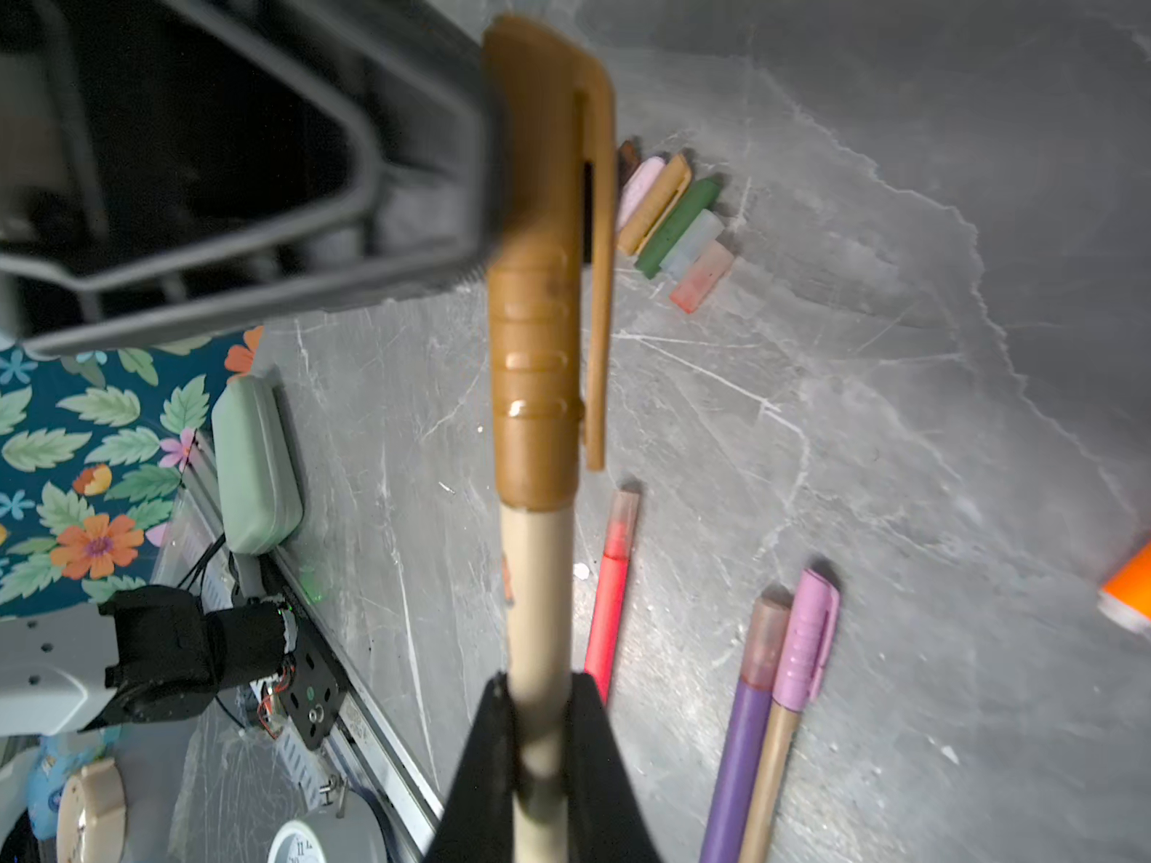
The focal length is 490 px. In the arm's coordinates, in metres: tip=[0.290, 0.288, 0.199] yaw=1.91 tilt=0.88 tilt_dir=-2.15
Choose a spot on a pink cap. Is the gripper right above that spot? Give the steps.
Pink cap: pixel (816, 597)
Going straight down, the gripper lands at: (756, 589)
Offset right in the picture ≈ 0.027 m
Offset up in the picture ≈ -0.001 m
Picture right, in the arm's axes = (cos(yaw), sin(yaw)) = (cos(1.91), sin(1.91)) = (-0.333, 0.943)
Picture up, in the arm's axes = (-sin(yaw), cos(yaw)) = (-0.943, -0.333)
Move = offset right · picture right + offset up · picture up = 0.027 · (-0.333, 0.943) + (-0.001) · (-0.943, -0.333) = (-0.008, 0.026) m
New position = tip + move = (0.290, 0.288) + (-0.008, 0.026) = (0.282, 0.314) m
Distance to move = √((-0.008)² + 0.026²) = 0.027 m
Lined up (within 0.02 m)? 0.027 ≥ 0.02, so no
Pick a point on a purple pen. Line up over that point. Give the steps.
Purple pen: pixel (772, 613)
Going straight down, the gripper lands at: (756, 589)
Offset right in the picture ≈ 0.009 m
Offset up in the picture ≈ -0.008 m
Picture right, in the arm's axes = (cos(yaw), sin(yaw)) = (cos(1.91), sin(1.91)) = (-0.333, 0.943)
Picture up, in the arm's axes = (-sin(yaw), cos(yaw)) = (-0.943, -0.333)
Move = offset right · picture right + offset up · picture up = 0.009 · (-0.333, 0.943) + (-0.008) · (-0.943, -0.333) = (0.005, 0.011) m
New position = tip + move = (0.290, 0.288) + (0.005, 0.011) = (0.295, 0.299) m
Distance to move = √(0.005² + 0.011²) = 0.012 m
Lined up before the move (within 0.02 m)? 0.012 < 0.02, so yes
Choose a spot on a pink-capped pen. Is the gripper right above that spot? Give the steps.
Pink-capped pen: pixel (805, 649)
Going straight down, the gripper lands at: (756, 589)
Offset right in the picture ≈ 0.021 m
Offset up in the picture ≈ -0.022 m
Picture right, in the arm's axes = (cos(yaw), sin(yaw)) = (cos(1.91), sin(1.91)) = (-0.333, 0.943)
Picture up, in the arm's axes = (-sin(yaw), cos(yaw)) = (-0.943, -0.333)
Move = offset right · picture right + offset up · picture up = 0.021 · (-0.333, 0.943) + (-0.022) · (-0.943, -0.333) = (0.014, 0.027) m
New position = tip + move = (0.290, 0.288) + (0.014, 0.027) = (0.304, 0.315) m
Distance to move = √(0.014² + 0.027²) = 0.030 m
Lined up (within 0.02 m)? 0.030 ≥ 0.02, so no
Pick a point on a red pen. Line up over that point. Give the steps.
Red pen: pixel (627, 501)
Going straight down, the gripper lands at: (756, 589)
Offset right in the picture ≈ -0.062 m
Offset up in the picture ≈ 0.042 m
Picture right, in the arm's axes = (cos(yaw), sin(yaw)) = (cos(1.91), sin(1.91)) = (-0.333, 0.943)
Picture up, in the arm's axes = (-sin(yaw), cos(yaw)) = (-0.943, -0.333)
Move = offset right · picture right + offset up · picture up = -0.062 · (-0.333, 0.943) + 0.042 · (-0.943, -0.333) = (-0.019, -0.072) m
New position = tip + move = (0.290, 0.288) + (-0.019, -0.072) = (0.271, 0.216) m
Distance to move = √((-0.019)² + (-0.072)²) = 0.074 m
Lined up before the move (within 0.02 m)? 0.074 ≥ 0.02, so no
